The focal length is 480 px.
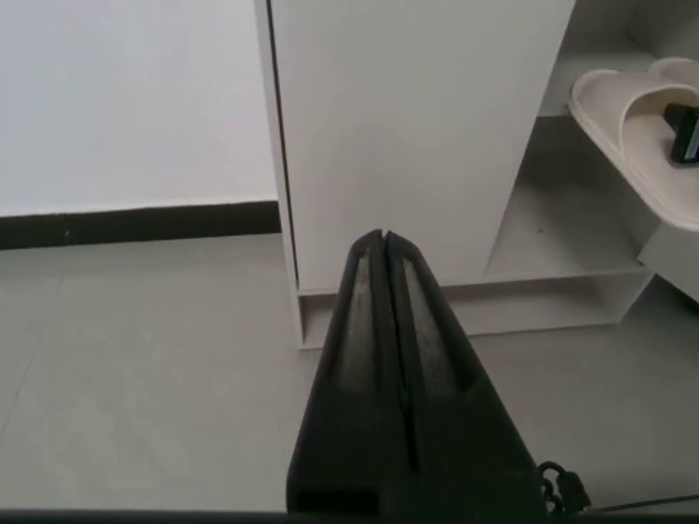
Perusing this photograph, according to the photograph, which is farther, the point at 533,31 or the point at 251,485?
the point at 251,485

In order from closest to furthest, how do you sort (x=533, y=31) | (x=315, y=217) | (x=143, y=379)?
(x=533, y=31), (x=315, y=217), (x=143, y=379)

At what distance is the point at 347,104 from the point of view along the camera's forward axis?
0.46 metres

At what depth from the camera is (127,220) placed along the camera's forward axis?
85.8 cm

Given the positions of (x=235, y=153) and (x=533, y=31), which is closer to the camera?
(x=533, y=31)

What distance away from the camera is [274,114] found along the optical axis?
0.45m

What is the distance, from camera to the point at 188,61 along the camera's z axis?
2.277 ft

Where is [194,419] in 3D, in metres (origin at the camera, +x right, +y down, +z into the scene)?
(-0.229, 0.232, 0.693)

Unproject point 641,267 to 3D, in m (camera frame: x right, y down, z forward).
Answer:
(0.433, 0.007, 0.708)

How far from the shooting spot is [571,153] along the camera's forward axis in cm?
86.4

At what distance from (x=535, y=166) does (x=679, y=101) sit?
377mm

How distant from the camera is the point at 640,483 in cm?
65.4

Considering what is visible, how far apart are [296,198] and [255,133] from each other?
0.30 meters

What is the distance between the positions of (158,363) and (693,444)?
819 mm

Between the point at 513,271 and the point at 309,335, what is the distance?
1.073 ft

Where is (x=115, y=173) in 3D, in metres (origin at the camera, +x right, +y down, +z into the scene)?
(-0.400, -0.151, 0.807)

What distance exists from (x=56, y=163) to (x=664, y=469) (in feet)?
3.43

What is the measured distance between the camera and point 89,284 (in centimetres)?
83.4

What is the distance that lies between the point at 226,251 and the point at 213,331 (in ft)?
0.55

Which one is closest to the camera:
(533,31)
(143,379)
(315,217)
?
(533,31)

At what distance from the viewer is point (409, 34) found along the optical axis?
420 mm

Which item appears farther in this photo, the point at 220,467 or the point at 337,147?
the point at 220,467

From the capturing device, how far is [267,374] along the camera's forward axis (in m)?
0.74
